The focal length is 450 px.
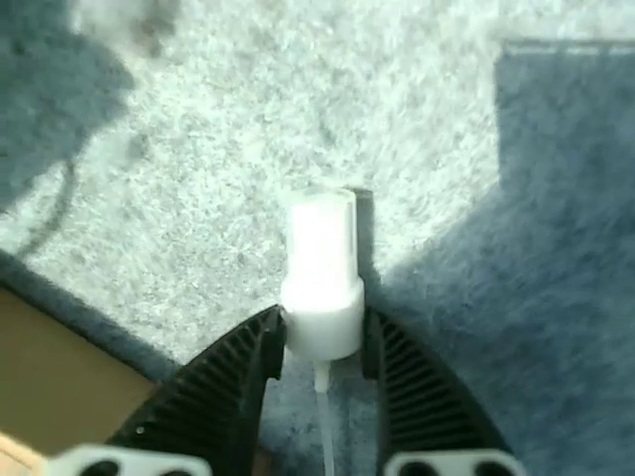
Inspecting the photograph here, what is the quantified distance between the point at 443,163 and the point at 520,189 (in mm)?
21

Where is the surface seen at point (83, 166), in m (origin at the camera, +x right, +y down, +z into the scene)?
(-0.064, -0.019, 0.117)

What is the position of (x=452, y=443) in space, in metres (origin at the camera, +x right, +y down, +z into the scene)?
(0.022, 0.037, 0.081)

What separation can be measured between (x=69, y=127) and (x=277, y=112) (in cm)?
5.3

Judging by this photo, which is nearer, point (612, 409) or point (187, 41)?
point (187, 41)

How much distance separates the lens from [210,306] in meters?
0.13

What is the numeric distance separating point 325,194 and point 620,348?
9.3cm

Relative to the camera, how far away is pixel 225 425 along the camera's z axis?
8.4 centimetres

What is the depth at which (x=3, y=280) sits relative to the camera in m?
0.13

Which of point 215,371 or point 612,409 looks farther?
point 612,409

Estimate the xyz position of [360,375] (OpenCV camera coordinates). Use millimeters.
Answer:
(9, 41, 135)

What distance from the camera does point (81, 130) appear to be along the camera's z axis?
0.374 ft

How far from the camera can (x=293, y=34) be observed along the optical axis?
10.3 centimetres

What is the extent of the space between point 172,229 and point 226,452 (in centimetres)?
6.4

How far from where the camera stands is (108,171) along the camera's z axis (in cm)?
11.7

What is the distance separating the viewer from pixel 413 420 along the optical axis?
0.09m

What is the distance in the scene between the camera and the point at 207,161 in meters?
0.12

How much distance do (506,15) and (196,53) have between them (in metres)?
0.07

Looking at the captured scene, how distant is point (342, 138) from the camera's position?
0.362ft

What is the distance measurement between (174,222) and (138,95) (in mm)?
33
